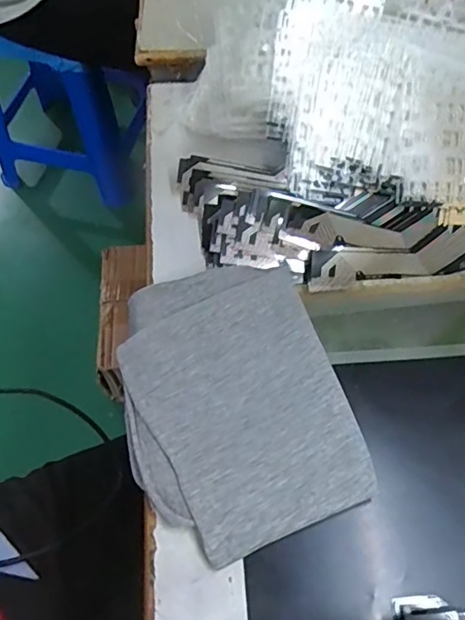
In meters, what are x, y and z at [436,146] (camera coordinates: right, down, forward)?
(0.127, -0.102, 0.324)

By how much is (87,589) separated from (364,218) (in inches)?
13.51

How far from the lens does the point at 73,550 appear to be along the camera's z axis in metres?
0.45

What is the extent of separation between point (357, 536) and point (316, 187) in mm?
209

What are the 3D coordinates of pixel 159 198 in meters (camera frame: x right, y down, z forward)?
(-0.052, -0.079, 0.376)

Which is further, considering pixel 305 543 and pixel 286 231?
pixel 286 231

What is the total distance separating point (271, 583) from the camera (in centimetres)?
25.7

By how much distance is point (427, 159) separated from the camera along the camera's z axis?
324 millimetres

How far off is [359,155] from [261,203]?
0.07m

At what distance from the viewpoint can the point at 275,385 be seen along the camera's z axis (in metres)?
0.30

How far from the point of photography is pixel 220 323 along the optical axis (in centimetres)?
32.0

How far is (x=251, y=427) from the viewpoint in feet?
0.94

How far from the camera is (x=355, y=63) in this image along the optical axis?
324 mm

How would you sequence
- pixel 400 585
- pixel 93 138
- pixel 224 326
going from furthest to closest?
pixel 93 138 → pixel 224 326 → pixel 400 585

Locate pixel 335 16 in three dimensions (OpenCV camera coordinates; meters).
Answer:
(0.064, -0.184, 0.325)

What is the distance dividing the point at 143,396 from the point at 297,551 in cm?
11.4

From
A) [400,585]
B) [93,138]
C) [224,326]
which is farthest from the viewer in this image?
[93,138]

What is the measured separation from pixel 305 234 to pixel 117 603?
0.986ft

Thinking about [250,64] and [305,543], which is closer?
[305,543]

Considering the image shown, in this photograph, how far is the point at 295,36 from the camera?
1.073ft

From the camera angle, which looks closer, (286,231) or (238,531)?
(238,531)

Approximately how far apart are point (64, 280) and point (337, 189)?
3.680 feet

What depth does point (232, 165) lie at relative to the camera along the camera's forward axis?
0.36m
